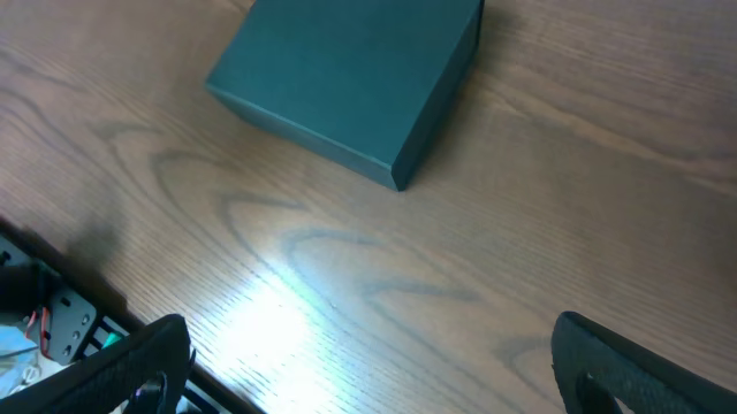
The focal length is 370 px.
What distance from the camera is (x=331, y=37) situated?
333 mm

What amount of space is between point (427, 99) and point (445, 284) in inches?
6.75

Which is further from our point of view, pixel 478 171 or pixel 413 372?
pixel 478 171

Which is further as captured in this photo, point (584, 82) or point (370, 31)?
point (584, 82)

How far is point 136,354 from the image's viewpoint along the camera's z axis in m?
0.075

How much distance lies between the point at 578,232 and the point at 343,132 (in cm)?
23.1

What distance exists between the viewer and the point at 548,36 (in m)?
0.382

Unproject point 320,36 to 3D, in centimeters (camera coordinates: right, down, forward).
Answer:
(-4.0, -15.2, 33.6)

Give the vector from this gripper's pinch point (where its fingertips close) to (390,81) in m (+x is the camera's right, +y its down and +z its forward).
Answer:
(0.022, -0.138, 0.218)

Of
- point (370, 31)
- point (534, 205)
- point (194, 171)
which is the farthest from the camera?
point (194, 171)

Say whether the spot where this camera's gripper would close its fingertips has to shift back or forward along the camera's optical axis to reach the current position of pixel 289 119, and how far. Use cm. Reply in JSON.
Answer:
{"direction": "forward", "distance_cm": 23.1}

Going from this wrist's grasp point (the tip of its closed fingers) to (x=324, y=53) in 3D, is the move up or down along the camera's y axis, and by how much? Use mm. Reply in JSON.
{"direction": "up", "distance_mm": 169}

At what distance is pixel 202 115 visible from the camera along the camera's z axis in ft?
1.488

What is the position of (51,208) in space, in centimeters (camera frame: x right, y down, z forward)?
(-40.4, 0.5, 47.6)

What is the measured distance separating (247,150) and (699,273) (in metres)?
0.451

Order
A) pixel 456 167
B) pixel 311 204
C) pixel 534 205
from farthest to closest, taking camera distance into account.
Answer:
1. pixel 311 204
2. pixel 456 167
3. pixel 534 205

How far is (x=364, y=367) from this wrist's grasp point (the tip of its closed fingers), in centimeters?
28.8

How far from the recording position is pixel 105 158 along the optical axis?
0.473 m

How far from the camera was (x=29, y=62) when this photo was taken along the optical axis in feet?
1.760

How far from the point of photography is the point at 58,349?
1.274 ft

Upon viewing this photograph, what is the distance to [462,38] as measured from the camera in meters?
0.314

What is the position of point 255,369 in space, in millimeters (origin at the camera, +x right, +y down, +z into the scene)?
(-112, 168, 378)

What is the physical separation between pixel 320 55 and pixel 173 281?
29.4 centimetres

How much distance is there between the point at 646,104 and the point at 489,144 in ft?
0.482

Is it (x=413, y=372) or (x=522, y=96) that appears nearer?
(x=413, y=372)

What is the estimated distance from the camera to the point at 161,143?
458 mm

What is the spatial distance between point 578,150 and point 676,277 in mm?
136
